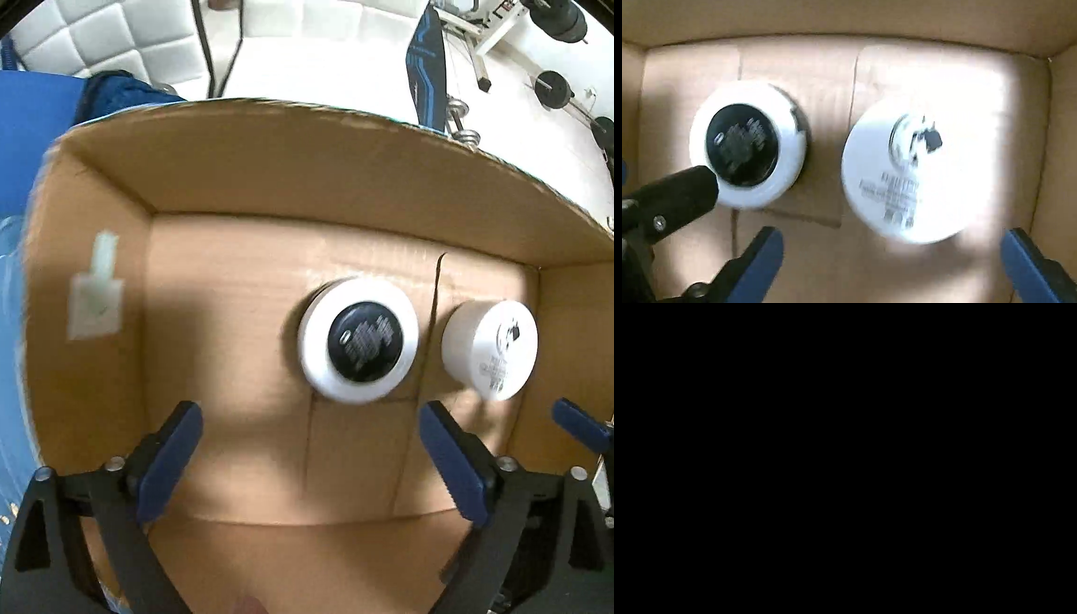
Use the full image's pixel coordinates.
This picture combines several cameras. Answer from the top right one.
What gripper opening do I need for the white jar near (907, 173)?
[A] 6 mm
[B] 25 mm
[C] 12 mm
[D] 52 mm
D
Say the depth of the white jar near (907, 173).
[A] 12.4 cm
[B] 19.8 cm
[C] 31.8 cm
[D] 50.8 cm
A
